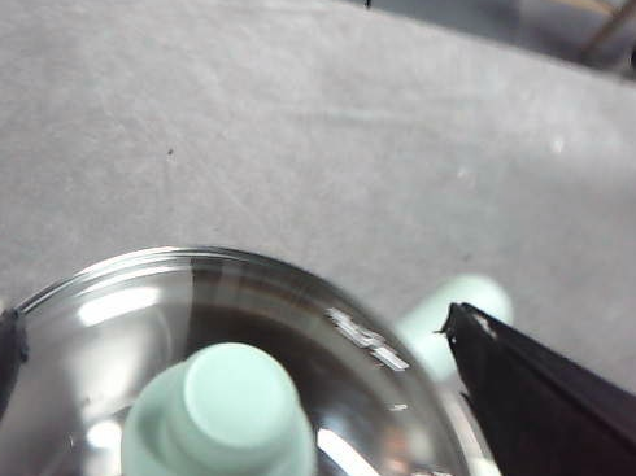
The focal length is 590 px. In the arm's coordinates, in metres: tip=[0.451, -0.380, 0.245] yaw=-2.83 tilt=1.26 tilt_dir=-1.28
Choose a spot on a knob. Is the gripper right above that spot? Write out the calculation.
Knob: at (226, 422)
Where the gripper would land: (236, 388)
Error right in the image ≈ -0.002 m
Error up in the image ≈ -0.008 m
Image right, in the arm's axes = (cos(yaw), sin(yaw)) = (cos(-2.83), sin(-2.83)) = (-0.952, -0.307)
Image up, in the arm's axes = (-sin(yaw), cos(yaw)) = (0.307, -0.952)
Move = error right · image right + error up · image up = -0.002 · (-0.952, -0.307) + (-0.008) · (0.307, -0.952) = (-0.001, 0.008) m
New position = tip + move = (0.451, -0.380) + (-0.001, 0.008) = (0.450, -0.372) m
Length of the move = √((-0.001)² + 0.008²) = 0.008 m
Lined up (within 0.02 m)? 0.008 < 0.02, so yes
